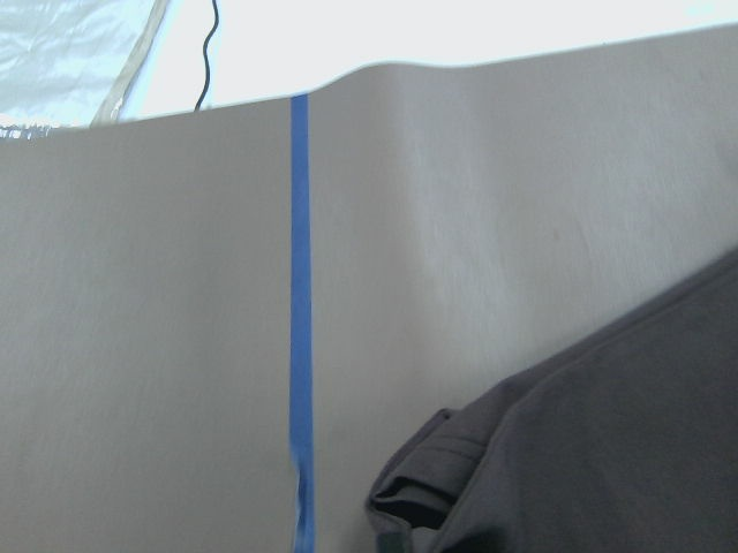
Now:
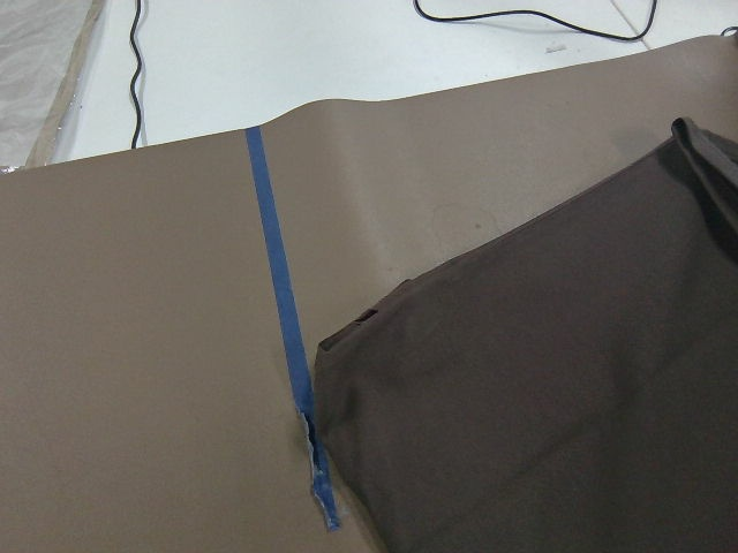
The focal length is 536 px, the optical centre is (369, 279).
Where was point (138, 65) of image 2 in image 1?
[215, 22]
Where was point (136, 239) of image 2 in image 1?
[158, 219]
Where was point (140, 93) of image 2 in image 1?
[211, 53]
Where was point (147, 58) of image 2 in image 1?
[224, 12]
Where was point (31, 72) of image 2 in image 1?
[111, 28]
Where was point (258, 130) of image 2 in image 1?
[306, 100]
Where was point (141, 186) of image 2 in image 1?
[172, 159]
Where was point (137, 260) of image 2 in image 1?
[155, 245]
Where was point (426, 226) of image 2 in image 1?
[488, 230]
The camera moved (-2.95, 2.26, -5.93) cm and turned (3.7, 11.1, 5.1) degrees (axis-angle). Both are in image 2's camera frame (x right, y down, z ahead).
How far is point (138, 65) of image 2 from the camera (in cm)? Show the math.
Match in image 1: (215, 22)
Lens distortion: small
Without the rotation = (215, 22) rotated by (-3.7, -11.1, -5.1) degrees = (78, 64)
Parallax in x = 78 - 138 = -60 px
Pixels from centre = 78 - 369 = -291 px
Depth = (focal length × move right - pixels from centre × move ahead) / parallax = (536 × (-2.95) - (-291) × (-5.93)) / (-60) = (-1581.2 - 1725.63) / (-60) = -3306.83 / (-60) = 55.1 cm
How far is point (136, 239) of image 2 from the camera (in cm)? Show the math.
Match in image 1: (158, 219)
Lens distortion: small
Without the rotation = (158, 219) rotated by (-3.7, -11.1, -5.1) degrees = (24, 275)
Parallax in x = 24 - 136 = -112 px
Pixels from centre = 24 - 369 = -345 px
Depth = (focal length × move right - pixels from centre × move ahead) / parallax = (536 × (-2.95) - (-345) × (-5.93)) / (-112) = (-1581.2 - 2045.85) / (-112) = -3627.05 / (-112) = 32.4 cm
